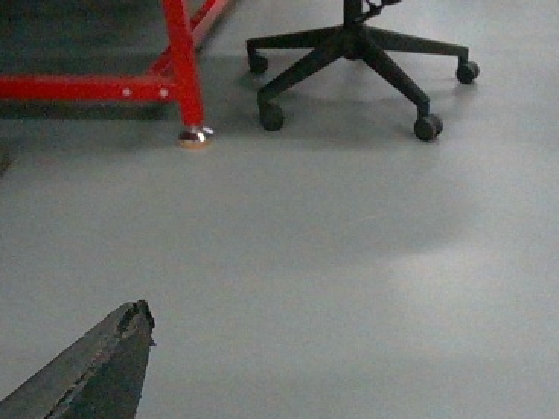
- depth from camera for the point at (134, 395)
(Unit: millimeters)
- 101mm
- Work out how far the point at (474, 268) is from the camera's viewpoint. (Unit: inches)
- 39.1in
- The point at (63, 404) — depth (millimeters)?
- 81mm
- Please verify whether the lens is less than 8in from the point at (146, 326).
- Yes
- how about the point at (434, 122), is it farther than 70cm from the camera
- Yes
